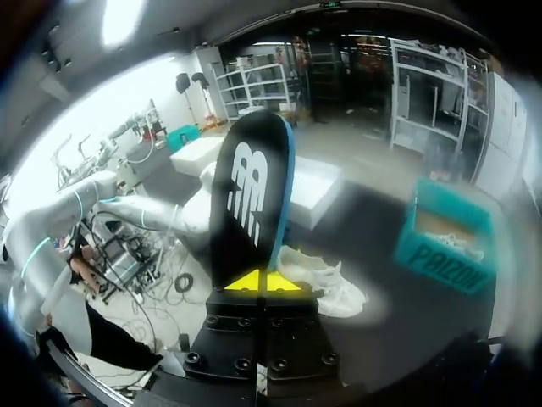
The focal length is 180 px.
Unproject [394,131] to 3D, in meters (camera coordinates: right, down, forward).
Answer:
(1.982, -1.118, 2.058)

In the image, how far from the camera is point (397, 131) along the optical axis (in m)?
2.106

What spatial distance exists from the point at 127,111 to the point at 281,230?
177.92 inches

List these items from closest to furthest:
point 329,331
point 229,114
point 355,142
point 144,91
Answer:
point 329,331
point 355,142
point 144,91
point 229,114

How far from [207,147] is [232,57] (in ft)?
15.133

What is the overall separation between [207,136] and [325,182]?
4282mm

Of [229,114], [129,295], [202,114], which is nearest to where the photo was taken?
[129,295]

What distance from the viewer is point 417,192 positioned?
42.6cm

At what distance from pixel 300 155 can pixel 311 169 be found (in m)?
1.945

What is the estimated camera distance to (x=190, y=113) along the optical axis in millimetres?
3888

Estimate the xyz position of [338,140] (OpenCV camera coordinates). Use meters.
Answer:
(1.247, -1.098, 2.743)

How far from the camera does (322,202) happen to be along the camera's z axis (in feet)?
2.025

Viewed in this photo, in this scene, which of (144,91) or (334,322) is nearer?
(334,322)

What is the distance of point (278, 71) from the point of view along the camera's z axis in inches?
122.42

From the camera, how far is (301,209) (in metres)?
0.599

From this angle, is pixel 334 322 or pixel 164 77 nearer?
pixel 334 322

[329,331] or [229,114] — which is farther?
[229,114]

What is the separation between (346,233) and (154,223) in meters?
0.646

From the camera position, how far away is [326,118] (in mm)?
3630

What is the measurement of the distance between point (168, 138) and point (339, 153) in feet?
7.340

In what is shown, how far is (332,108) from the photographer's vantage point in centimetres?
410.9

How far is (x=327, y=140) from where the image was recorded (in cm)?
279.8

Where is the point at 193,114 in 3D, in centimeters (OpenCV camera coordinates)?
(-187.7, -233.9, 398.7)
